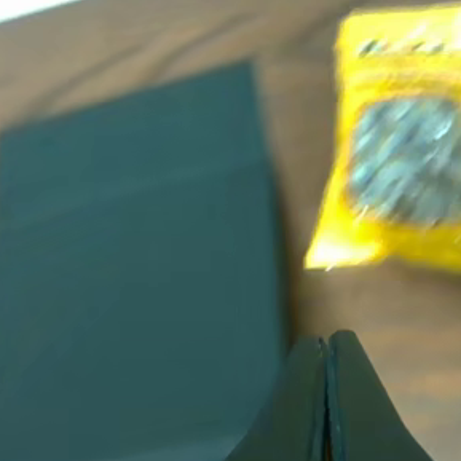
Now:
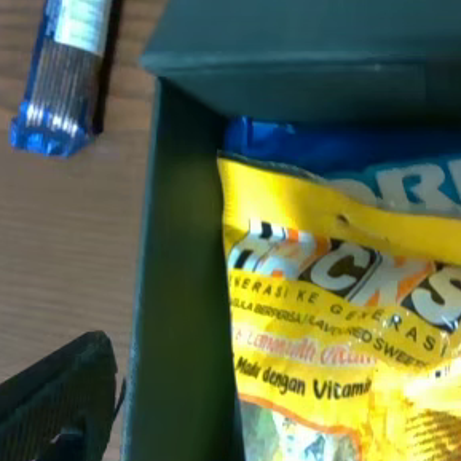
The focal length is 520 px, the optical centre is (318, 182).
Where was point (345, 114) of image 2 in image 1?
out of view
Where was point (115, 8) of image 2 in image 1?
out of view
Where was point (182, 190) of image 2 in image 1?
out of view
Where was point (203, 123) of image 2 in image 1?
out of view
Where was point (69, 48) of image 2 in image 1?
out of view
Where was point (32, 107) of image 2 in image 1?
out of view
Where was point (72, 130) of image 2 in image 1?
out of view
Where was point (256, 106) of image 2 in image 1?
out of view
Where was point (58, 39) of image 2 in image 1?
out of view
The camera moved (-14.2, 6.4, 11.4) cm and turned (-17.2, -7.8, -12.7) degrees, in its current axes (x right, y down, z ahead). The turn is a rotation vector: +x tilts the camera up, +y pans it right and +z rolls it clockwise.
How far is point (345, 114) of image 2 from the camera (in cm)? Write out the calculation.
Same point in image 1: out of view, so can't triangulate
Estimated depth ~ 16.9 cm
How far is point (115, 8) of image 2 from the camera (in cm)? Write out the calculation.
Same point in image 1: out of view, so can't triangulate
Estimated depth ~ 25.3 cm
